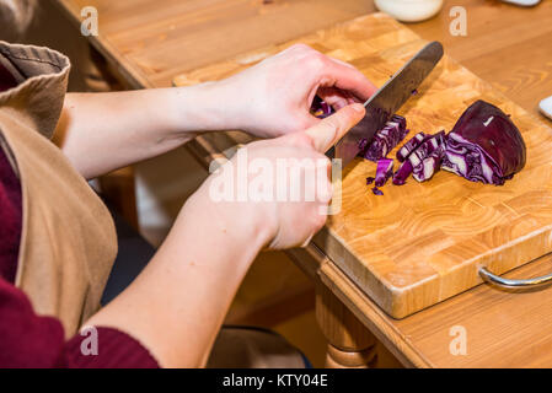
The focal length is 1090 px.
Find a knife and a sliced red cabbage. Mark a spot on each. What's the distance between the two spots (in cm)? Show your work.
Knife: pixel (387, 101), depth ≈ 123.0 cm
Sliced red cabbage: pixel (484, 145), depth ≈ 117.3 cm
Offset across the image ≈ 11.2 cm
Depth offset = 123.0 − 117.3 = 5.7 cm
Distance = √(offset across the image² + depth offset²) = √(11.2² + 5.7²) = 12.6 cm
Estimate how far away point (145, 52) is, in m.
1.495
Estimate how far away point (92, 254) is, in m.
1.064
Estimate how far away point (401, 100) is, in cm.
127.7
